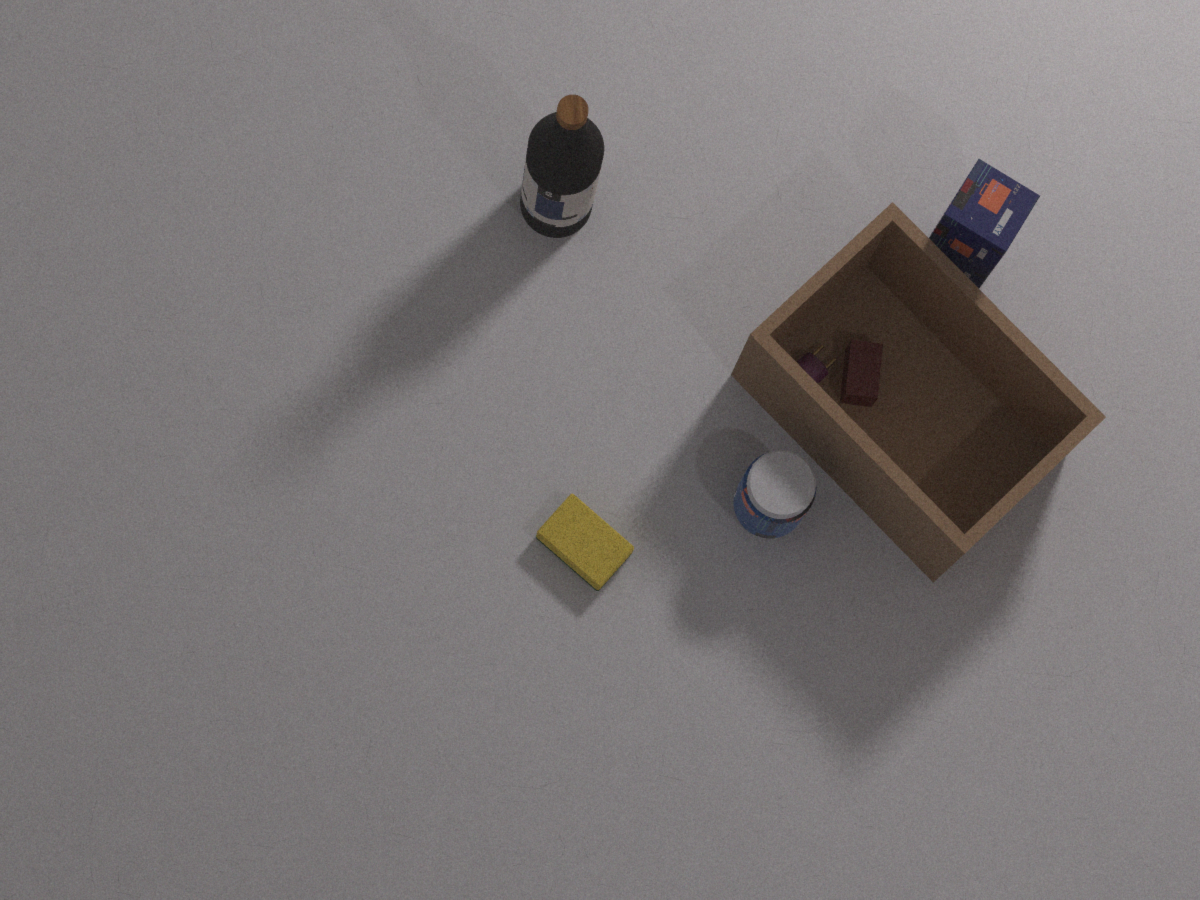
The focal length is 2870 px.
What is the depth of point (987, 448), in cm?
298.1
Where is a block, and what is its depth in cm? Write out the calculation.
Position in the image: (861, 373)
Opposite edges: (858, 405), (864, 341)
Apparent size = sqrt((864 - 858)^2 + (405 - 341)^2) = 64 px
Physical size ≈ 6.7 cm
Depth = focal length * physical size / apparent size = 2870 * 6.7 / 64 = 300.5 cm
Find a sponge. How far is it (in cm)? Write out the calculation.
Position in the image: (584, 542)
Opposite edges: (553, 514), (616, 569)
Apparent size = sqrt((616 - 553)^2 + (569 - 514)^2) = 84 px
Physical size ≈ 8.5 cm
Depth = focal length * physical size / apparent size = 2870 * 8.5 / 84 = 290.4 cm
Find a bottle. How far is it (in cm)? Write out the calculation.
Position in the image: (562, 170)
Opposite edges: (525, 160), (599, 171)
Apparent size = sqrt((599 - 525)^2 + (171 - 160)^2) = 75 px
Physical size ≈ 7.4 cm
Depth = focal length * physical size / apparent size = 2870 * 7.4 / 75 = 283.2 cm
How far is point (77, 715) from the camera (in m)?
2.86
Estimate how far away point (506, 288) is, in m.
2.99
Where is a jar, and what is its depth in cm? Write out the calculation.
Position in the image: (775, 494)
Opposite edges: (745, 474), (805, 514)
Apparent size = sqrt((805 - 745)^2 + (514 - 474)^2) = 72 px
Physical size ≈ 7.2 cm
Depth = focal length * physical size / apparent size = 2870 * 7.2 / 72 = 287.0 cm
